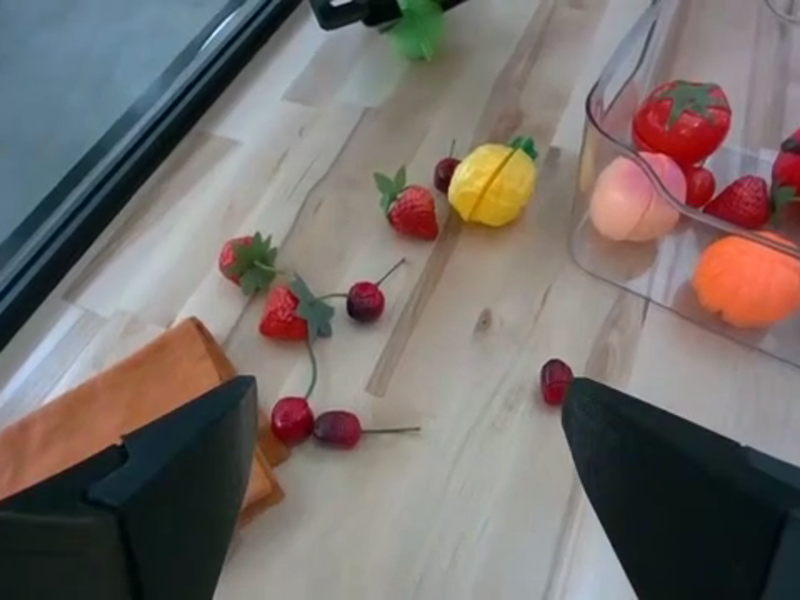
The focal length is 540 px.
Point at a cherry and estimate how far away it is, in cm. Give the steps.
Position in the image: (555, 374)
Edge pixels: (556, 359), (556, 405)
Span in the image = 405 - 359 = 46 px
Physical span ≈ 2.4 cm
Depth = focal length * physical span / span in the image = 540 * 2.4 / 46 = 28.2 cm
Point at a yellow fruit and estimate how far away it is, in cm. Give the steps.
Position in the image: (494, 182)
Edge pixels: (452, 182), (535, 182)
Span in the image = 535 - 452 = 83 px
Physical span ≈ 5.2 cm
Depth = focal length * physical span / span in the image = 540 * 5.2 / 83 = 33.8 cm
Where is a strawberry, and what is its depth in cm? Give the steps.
Position in the image: (409, 202)
Edge pixels: (400, 167), (415, 237)
Span in the image = sqrt((415 - 400)^2 + (237 - 167)^2) = 72 px
Physical span ≈ 4.6 cm
Depth = focal length * physical span / span in the image = 540 * 4.6 / 72 = 34.5 cm
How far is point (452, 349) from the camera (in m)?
0.314
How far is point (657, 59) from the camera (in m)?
0.424
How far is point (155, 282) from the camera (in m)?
0.364
